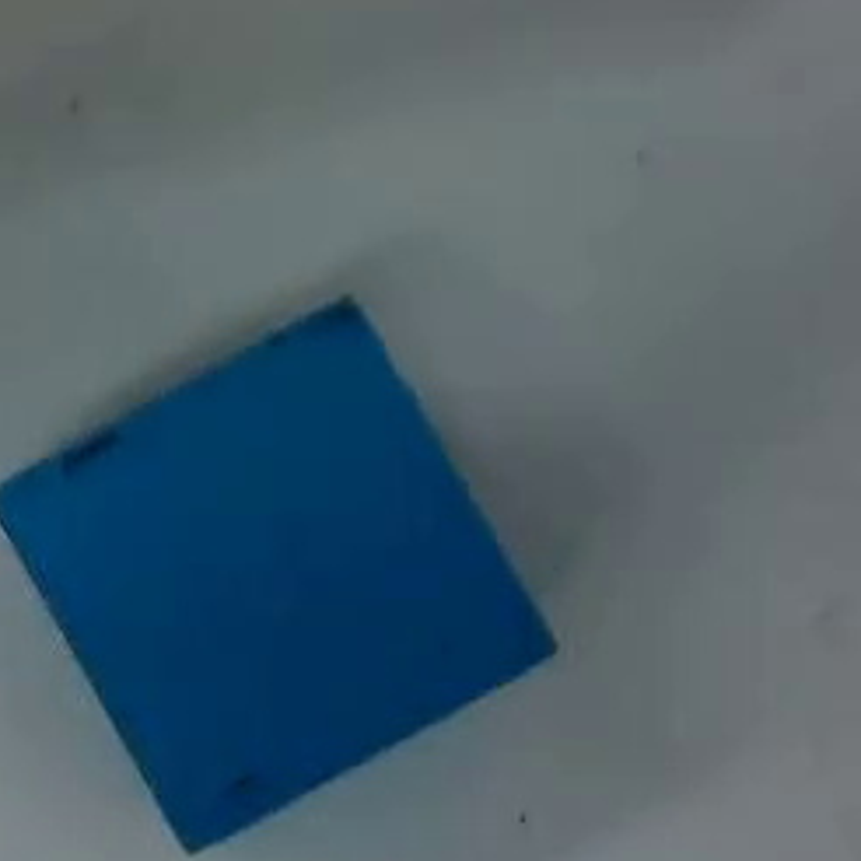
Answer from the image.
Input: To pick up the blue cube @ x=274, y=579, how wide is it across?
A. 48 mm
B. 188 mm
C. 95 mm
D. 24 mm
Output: A
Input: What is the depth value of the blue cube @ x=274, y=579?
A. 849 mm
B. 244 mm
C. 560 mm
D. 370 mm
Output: B
